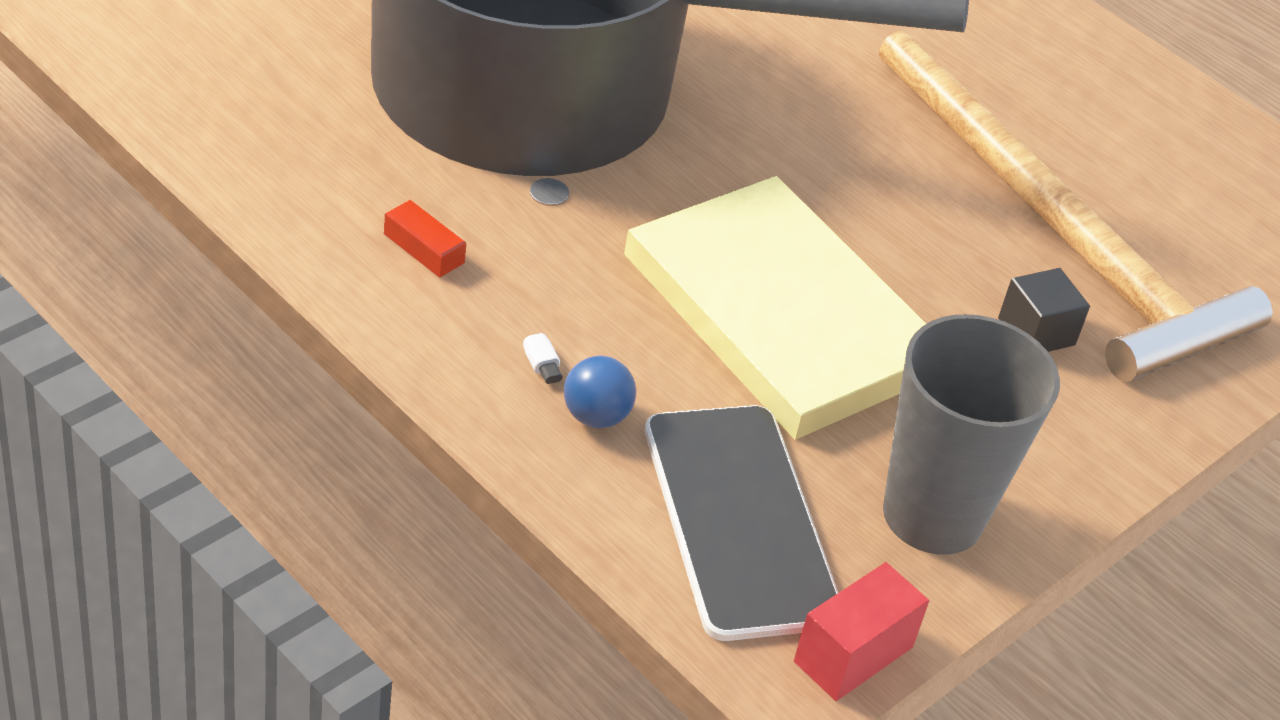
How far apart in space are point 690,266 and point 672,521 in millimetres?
183

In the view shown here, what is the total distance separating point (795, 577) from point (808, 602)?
0.017m

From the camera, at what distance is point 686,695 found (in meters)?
1.083

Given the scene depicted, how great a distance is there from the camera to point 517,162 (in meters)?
1.320

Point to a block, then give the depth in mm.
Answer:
(860, 631), 1057 mm

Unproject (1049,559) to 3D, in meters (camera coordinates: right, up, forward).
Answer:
(0.221, -0.108, 1.160)

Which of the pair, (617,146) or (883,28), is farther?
(883,28)

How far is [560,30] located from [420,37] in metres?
0.090

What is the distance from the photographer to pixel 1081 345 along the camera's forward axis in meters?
1.283

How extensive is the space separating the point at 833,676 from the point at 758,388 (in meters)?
0.204

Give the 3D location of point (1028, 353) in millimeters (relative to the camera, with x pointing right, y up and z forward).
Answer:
(202, 3, 1115)

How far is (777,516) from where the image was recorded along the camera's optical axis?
1146mm

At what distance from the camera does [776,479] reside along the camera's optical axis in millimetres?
1164

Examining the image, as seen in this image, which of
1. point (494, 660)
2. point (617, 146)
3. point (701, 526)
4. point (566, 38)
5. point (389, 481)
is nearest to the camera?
point (701, 526)

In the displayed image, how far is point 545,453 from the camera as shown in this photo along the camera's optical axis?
1.168 meters

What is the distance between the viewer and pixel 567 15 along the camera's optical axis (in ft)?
4.737

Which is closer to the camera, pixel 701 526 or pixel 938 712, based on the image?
pixel 701 526

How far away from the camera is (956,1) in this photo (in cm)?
126.6
